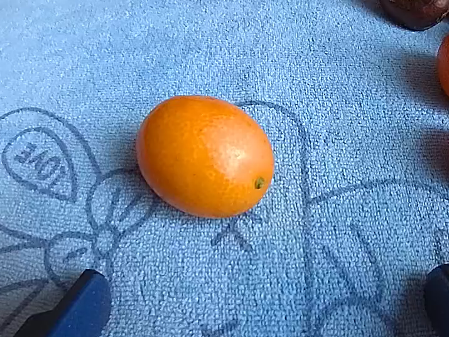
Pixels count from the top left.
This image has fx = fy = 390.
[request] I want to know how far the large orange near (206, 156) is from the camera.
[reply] 10.6 cm
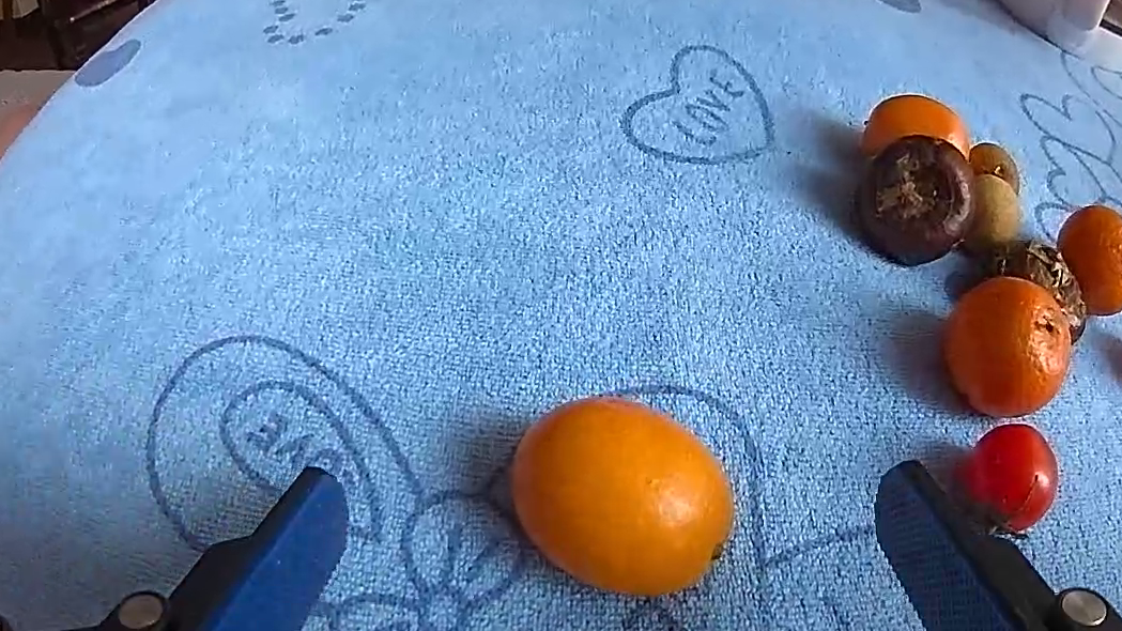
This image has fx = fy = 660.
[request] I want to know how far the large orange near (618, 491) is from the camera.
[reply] 11.2 cm
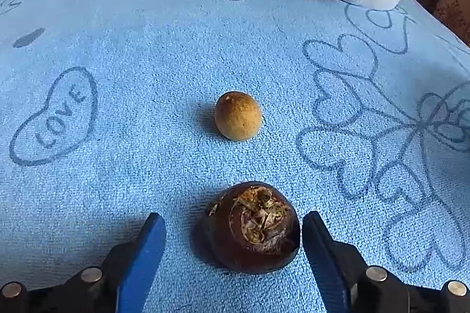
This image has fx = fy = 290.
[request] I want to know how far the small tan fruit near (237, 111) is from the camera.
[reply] 14.9 cm
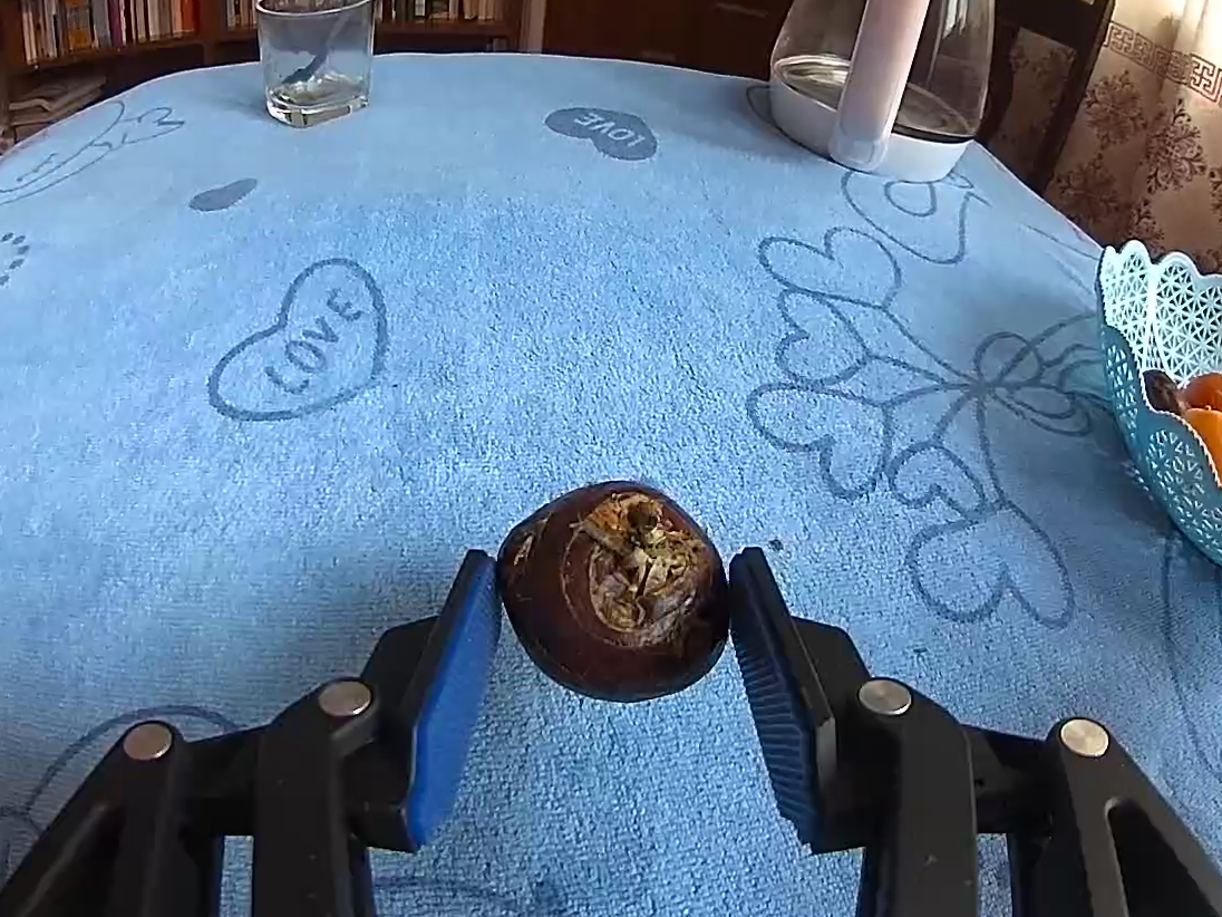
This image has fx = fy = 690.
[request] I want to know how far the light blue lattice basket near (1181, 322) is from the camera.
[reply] 27.3 cm
